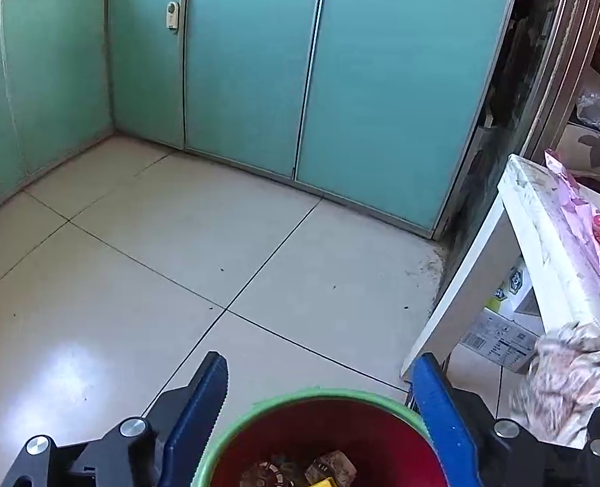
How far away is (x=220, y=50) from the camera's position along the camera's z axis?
2.887 feet

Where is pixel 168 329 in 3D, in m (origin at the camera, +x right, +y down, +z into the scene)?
(-0.267, 0.169, 0.658)

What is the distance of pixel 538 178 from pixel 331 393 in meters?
0.32

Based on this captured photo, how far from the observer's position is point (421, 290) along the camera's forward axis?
31.84 inches

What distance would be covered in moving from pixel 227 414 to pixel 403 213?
0.68 metres

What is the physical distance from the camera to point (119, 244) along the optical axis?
0.82 m

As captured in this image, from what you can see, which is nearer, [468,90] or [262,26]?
[468,90]

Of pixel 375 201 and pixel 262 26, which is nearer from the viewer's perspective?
pixel 262 26

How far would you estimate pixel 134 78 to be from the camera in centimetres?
106.8

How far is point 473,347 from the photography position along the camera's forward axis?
0.67 metres

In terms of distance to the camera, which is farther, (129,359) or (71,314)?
(71,314)

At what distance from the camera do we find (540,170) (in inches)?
12.90

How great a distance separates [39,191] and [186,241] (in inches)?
26.17

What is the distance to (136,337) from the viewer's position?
2.073ft

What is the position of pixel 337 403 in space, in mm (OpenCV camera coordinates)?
(38, 168, 341)

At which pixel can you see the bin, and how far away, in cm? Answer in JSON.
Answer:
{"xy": [405, 477], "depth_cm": 33.0}

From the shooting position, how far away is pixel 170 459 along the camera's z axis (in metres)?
0.06

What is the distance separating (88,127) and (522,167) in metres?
1.42
